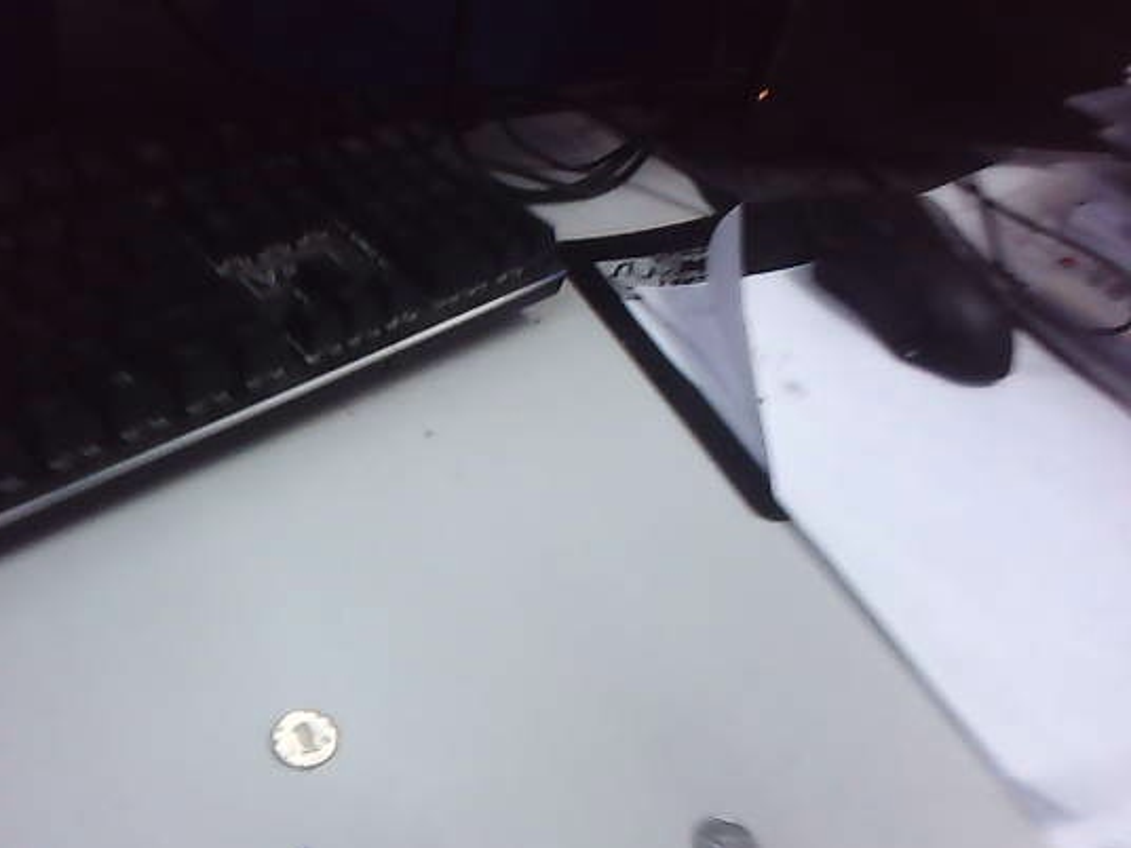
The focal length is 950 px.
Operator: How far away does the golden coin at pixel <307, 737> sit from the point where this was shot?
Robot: 27.3 centimetres
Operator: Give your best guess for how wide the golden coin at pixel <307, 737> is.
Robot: 1.9 centimetres
